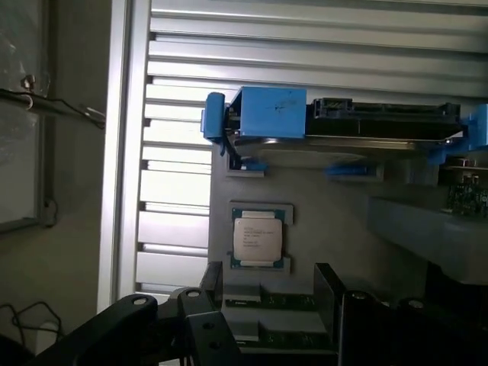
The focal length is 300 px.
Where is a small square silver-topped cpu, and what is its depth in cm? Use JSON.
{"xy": [258, 236], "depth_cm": 26.2}
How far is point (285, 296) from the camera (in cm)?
27.4
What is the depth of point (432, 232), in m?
0.161
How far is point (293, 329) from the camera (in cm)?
27.6
